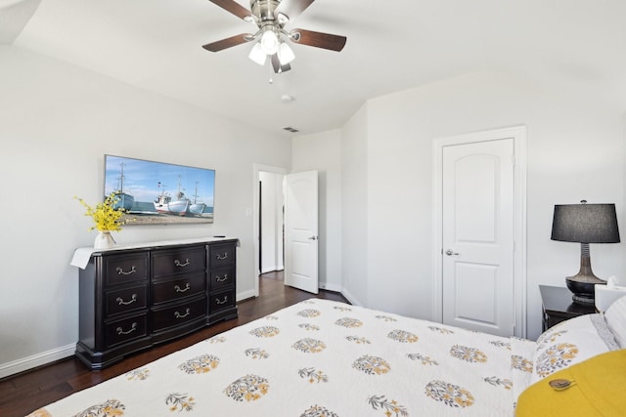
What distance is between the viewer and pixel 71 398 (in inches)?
40.6

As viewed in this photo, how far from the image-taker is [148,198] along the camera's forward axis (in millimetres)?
3092

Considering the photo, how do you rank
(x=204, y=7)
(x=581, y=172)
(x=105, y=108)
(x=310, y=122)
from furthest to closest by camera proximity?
(x=310, y=122)
(x=105, y=108)
(x=581, y=172)
(x=204, y=7)

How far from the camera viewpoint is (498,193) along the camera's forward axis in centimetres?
265

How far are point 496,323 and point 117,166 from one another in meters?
3.92

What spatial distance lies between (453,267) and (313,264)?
2249mm

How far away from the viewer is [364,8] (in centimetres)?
188

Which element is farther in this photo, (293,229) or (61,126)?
(293,229)

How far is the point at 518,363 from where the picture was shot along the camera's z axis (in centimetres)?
122

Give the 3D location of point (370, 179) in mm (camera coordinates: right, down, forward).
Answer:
(675, -346, 3395)

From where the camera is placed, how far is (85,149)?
268 cm

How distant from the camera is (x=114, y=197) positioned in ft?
9.25

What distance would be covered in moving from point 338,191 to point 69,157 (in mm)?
3310

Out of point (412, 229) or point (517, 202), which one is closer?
point (517, 202)

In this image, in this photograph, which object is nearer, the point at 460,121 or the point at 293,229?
the point at 460,121

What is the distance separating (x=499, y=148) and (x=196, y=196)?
331cm

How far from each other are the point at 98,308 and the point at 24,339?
24.3 inches

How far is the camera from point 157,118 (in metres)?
3.24

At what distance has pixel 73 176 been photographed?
2.60 m

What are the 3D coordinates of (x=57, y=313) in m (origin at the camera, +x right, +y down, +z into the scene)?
(-2.23, 0.92, 2.51)

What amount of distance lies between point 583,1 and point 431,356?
199cm

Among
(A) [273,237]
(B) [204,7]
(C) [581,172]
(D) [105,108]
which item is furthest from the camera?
(A) [273,237]

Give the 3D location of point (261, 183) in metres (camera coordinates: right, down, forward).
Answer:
(-1.07, -0.53, 6.01)
